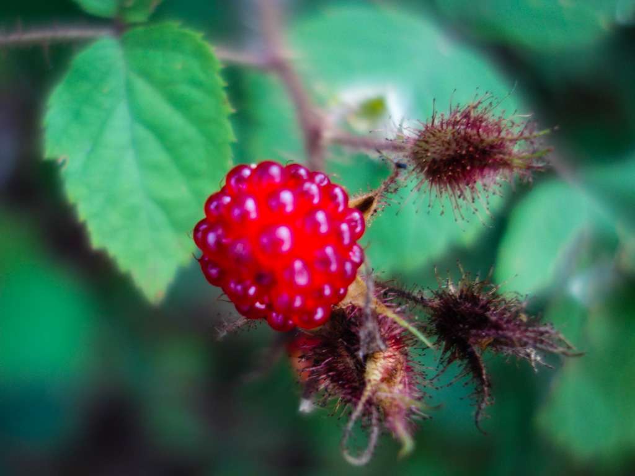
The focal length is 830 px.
* **viewer distance to the green leaf @ [141, 146]:** 8.3 cm
* **the red raspberry @ [280, 243] span across:** 1.3 cm
* **the dried flower bud @ [483, 329] span across:** 1.2 cm
